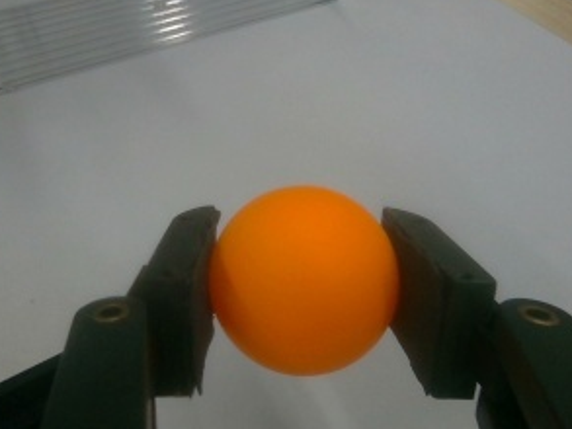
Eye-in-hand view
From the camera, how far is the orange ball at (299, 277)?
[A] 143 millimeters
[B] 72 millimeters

[B] 72 millimeters

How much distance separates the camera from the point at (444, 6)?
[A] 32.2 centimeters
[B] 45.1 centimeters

[A] 32.2 centimeters

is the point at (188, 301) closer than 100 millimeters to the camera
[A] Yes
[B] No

[A] Yes

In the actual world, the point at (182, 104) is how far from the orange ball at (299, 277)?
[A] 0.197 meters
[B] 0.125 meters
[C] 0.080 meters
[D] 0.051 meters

[A] 0.197 meters

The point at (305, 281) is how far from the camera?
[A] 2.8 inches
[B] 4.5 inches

[A] 2.8 inches

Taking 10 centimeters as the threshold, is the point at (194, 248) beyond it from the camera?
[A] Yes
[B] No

[B] No

